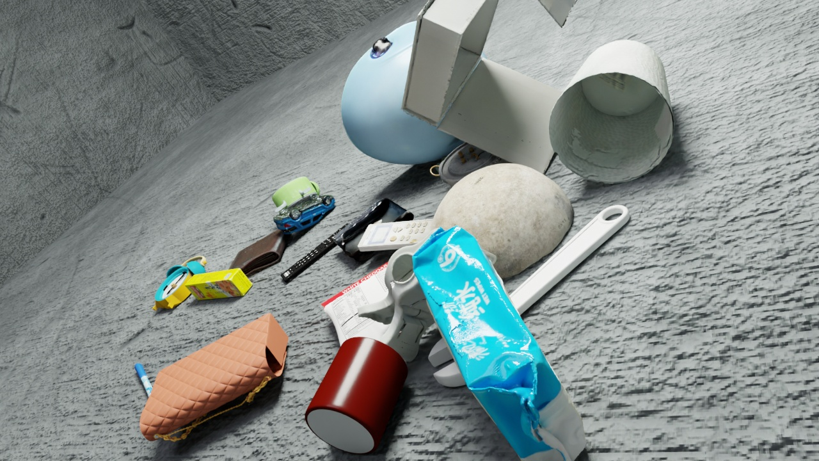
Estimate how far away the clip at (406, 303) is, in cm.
60.1
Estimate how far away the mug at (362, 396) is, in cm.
57.2
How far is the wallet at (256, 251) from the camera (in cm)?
106.9
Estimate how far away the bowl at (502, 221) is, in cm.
69.8
